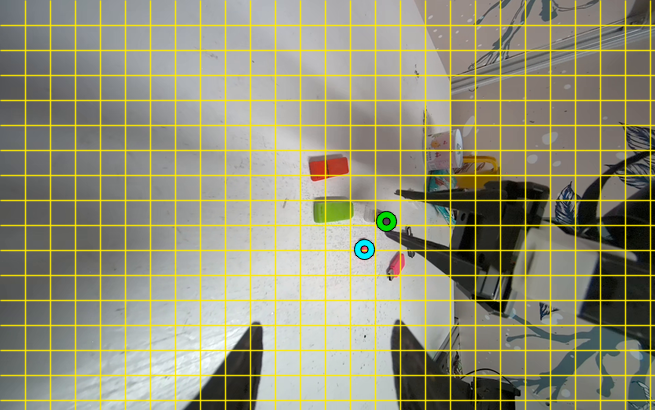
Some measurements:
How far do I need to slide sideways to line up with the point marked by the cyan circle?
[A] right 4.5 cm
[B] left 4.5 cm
A

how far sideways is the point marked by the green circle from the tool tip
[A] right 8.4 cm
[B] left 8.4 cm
A

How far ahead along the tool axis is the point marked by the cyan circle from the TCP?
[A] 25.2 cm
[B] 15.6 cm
B

